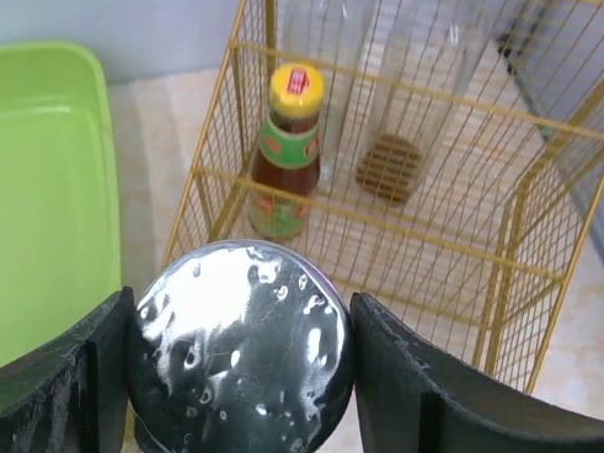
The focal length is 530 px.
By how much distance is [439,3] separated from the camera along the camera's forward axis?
316 millimetres

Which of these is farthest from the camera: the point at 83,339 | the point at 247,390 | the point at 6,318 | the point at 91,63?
the point at 91,63

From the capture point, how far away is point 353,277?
0.502 metres

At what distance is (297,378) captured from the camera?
12.2cm

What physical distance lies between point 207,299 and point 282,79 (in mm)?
216

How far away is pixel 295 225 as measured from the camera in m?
0.444

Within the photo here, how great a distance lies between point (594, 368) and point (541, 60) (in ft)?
1.131

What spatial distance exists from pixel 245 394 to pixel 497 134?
52.9 centimetres

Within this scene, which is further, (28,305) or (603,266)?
(603,266)

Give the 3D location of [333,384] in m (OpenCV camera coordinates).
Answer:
(0.007, 0.036, 0.124)

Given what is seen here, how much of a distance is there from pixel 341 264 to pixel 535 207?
18.1 centimetres

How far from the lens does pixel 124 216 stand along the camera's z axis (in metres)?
0.524

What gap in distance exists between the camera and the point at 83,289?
1.593ft

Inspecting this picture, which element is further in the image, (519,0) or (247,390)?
(519,0)

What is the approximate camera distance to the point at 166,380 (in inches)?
4.75

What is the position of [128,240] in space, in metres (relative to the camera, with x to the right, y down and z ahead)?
(-0.171, 0.014, 0.513)

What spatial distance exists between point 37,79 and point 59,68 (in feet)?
0.104

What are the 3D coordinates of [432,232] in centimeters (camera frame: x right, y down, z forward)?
(12.5, 0.5, 52.5)

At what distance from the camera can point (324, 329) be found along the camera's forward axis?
12.6 cm

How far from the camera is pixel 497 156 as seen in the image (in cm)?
56.7

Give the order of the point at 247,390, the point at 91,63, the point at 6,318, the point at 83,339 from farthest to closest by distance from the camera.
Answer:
the point at 91,63 > the point at 6,318 > the point at 247,390 > the point at 83,339

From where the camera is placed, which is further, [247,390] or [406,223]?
[406,223]

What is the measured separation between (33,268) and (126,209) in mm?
105
